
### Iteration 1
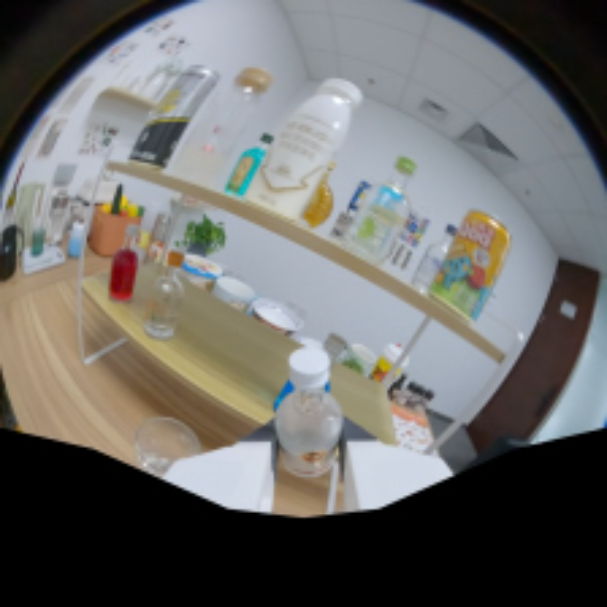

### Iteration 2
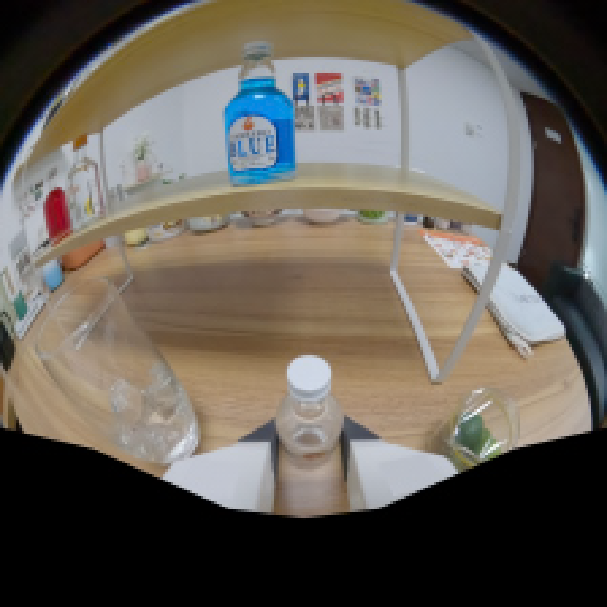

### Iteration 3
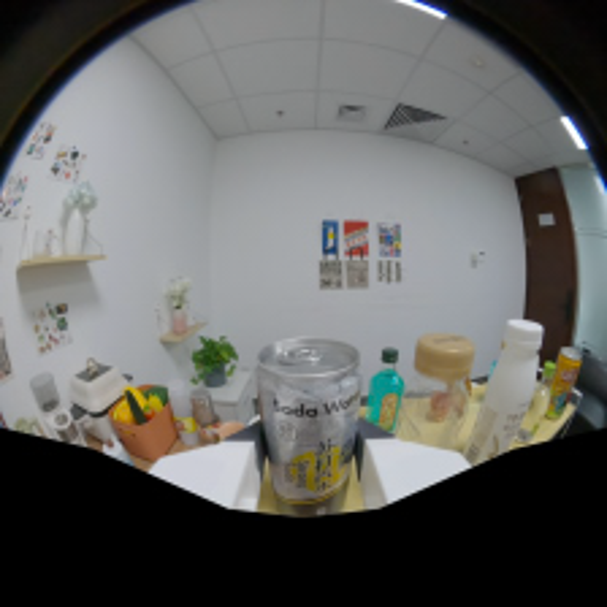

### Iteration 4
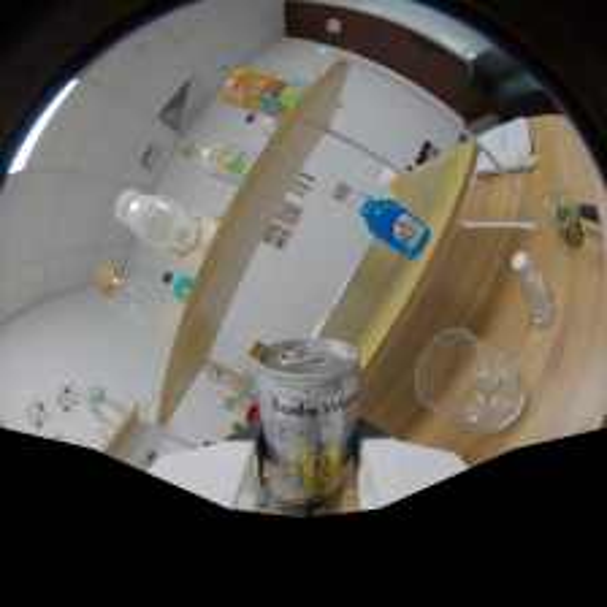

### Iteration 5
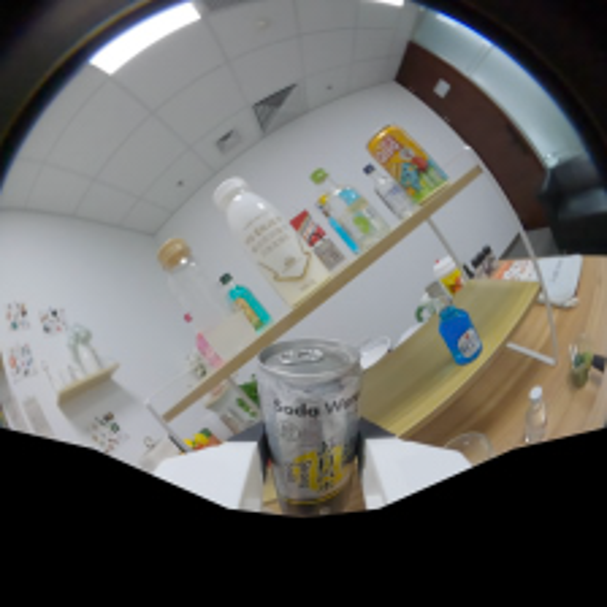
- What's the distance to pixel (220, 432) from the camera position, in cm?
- 67.4 centimetres
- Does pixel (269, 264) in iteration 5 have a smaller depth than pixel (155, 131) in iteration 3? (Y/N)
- Y
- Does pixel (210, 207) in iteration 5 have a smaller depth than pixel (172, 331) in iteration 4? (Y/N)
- N
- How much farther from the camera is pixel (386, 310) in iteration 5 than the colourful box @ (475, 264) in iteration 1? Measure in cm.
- 185.1 centimetres
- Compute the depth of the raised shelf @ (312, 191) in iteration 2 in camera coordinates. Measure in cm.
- 9.9 centimetres
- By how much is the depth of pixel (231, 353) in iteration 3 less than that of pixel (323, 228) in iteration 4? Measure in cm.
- 59.7 centimetres
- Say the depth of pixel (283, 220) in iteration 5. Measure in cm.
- 21.7 centimetres
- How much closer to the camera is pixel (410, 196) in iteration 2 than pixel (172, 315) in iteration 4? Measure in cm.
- 12.4 centimetres
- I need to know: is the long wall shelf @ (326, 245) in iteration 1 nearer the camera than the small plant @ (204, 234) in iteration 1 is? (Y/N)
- Y
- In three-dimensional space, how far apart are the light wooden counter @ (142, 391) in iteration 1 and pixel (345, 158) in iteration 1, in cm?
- 207.2 centimetres
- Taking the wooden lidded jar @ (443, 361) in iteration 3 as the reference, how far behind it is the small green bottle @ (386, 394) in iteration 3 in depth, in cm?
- 11.4 centimetres
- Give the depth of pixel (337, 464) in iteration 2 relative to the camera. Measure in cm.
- 14.0 centimetres
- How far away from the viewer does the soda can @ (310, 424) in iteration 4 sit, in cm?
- 9.1 centimetres
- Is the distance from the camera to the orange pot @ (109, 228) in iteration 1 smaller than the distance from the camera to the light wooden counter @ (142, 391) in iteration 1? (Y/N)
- N
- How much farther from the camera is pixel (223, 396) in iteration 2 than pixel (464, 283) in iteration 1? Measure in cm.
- 3.2 centimetres
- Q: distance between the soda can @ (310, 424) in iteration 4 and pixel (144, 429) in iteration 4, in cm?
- 117.5 centimetres
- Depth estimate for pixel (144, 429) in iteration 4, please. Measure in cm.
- 81.1 centimetres
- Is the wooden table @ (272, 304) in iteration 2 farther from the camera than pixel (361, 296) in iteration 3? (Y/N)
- N
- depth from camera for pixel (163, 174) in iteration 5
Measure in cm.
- 147.9 centimetres
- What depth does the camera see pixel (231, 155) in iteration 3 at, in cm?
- 175.0 centimetres
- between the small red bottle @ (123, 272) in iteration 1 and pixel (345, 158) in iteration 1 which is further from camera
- pixel (345, 158) in iteration 1
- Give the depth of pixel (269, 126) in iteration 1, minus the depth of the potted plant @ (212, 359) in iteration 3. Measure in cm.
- 38.0 centimetres
